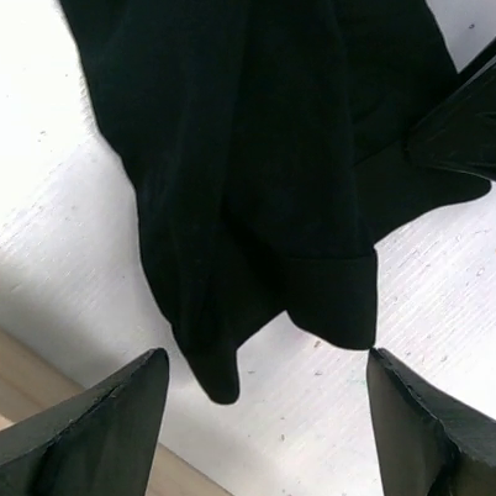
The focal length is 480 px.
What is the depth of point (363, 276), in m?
0.174
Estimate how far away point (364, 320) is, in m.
0.182
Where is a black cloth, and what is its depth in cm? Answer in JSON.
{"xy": [244, 91], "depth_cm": 16.5}
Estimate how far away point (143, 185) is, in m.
0.175
